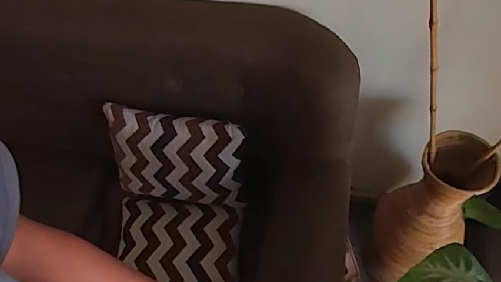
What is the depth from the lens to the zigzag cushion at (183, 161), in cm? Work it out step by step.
Opposite edges: (105, 116), (245, 138)
Physical span across the view ≈ 35.5 cm
Apparent span = √((245 - 105)² + (138 - 116)²) = 142 px
Focal length ≈ 430 px
Depth = focal length · physical span / apparent span = 430 · 35.5 / 142 = 107.5 cm
